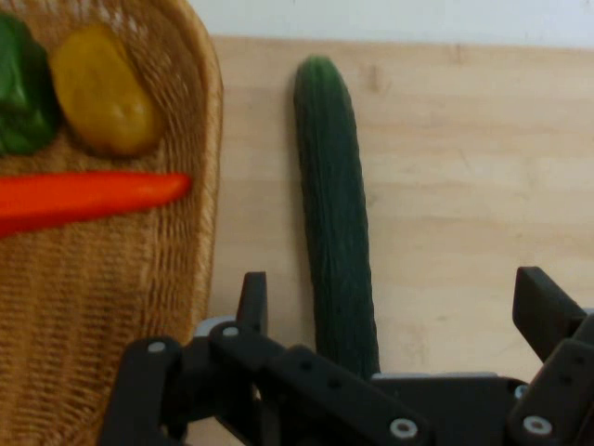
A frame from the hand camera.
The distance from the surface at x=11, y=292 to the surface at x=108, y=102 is 12.9 cm.
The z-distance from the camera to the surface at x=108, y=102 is 33.4 cm.
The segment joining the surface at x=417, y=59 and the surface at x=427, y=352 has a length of 22.1 cm.
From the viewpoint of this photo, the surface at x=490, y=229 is 37.9 cm away.
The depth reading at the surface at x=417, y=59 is 42.9 cm.
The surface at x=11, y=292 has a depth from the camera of 34.5 cm.
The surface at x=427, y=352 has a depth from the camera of 34.7 cm.
